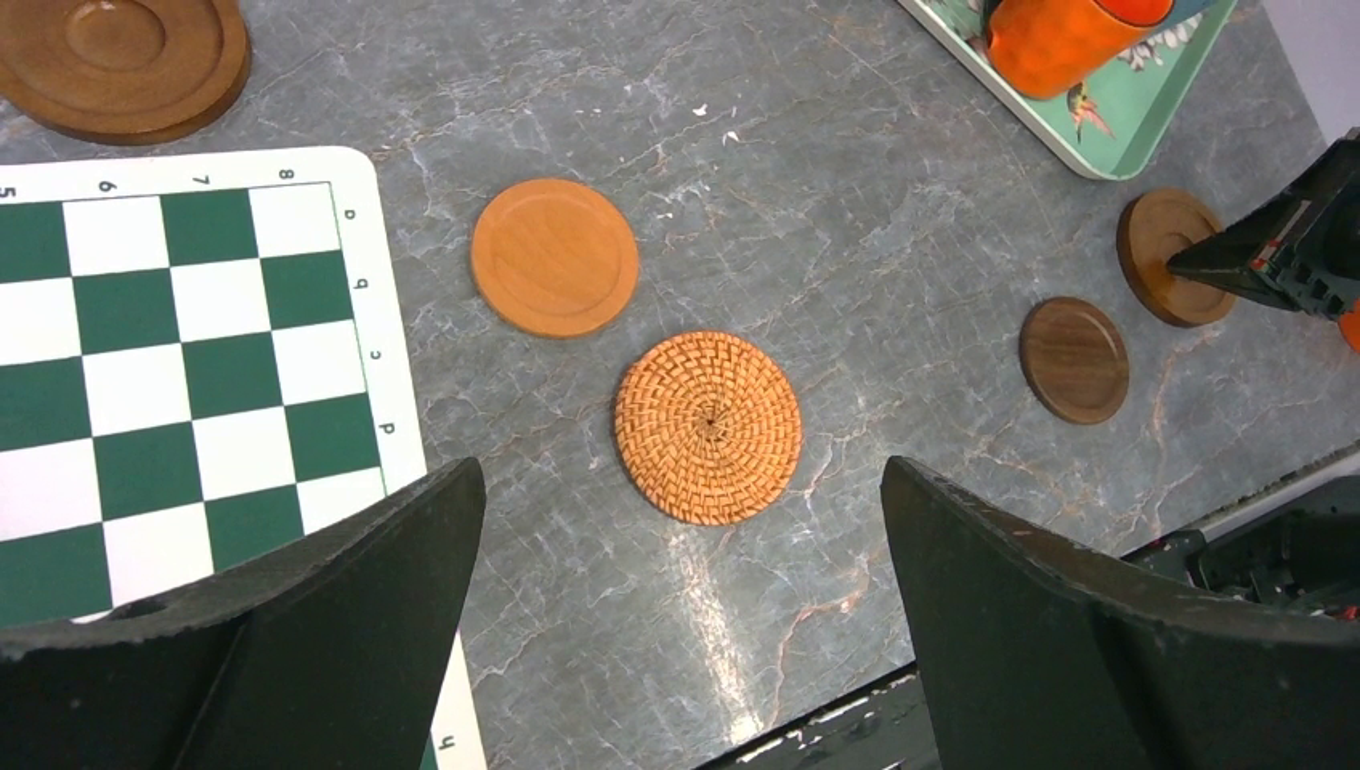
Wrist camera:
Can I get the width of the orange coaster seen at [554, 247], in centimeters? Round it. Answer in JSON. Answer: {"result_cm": 9}
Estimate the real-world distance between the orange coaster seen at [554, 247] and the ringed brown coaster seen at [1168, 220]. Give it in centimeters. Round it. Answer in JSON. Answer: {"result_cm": 47}
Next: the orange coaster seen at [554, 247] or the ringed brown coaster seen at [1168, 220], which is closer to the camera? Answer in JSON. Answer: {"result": "orange coaster"}
